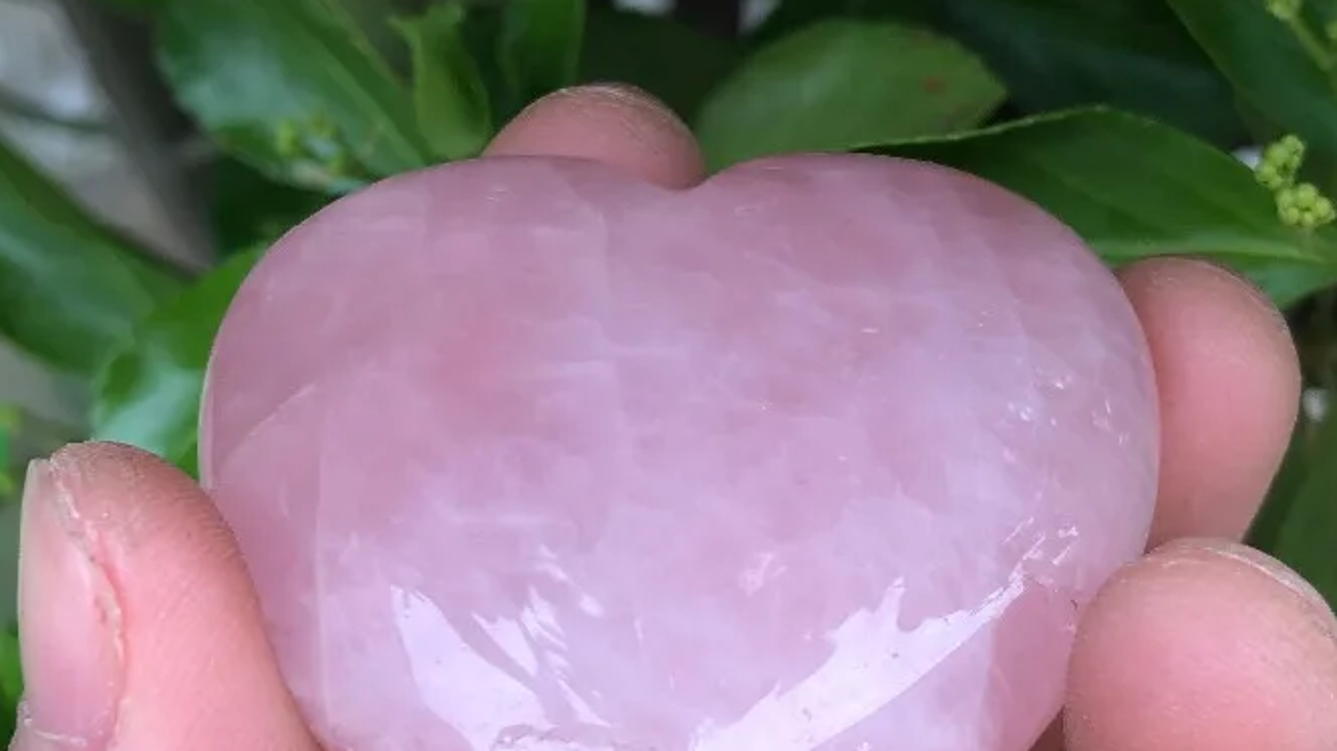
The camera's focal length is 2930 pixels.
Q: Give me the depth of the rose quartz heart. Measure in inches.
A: 8.2 in
